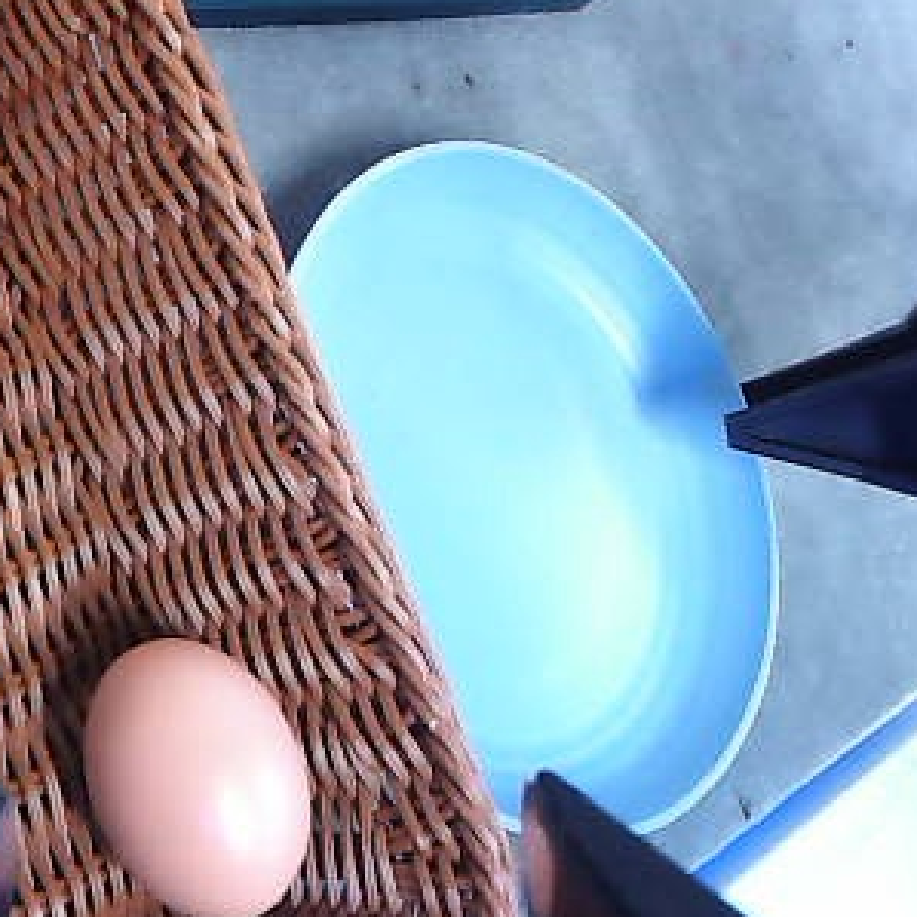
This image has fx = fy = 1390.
check: width of the pinkish-brown egg near [197, 774] < 3 cm?
no

What's the biggest dimension of the pinkish-brown egg near [197, 774]? A rough figure will do.
approximately 6 cm

How far off is the pinkish-brown egg near [197, 774] from whoever took this picture? A rough figure will do.
approximately 28 cm

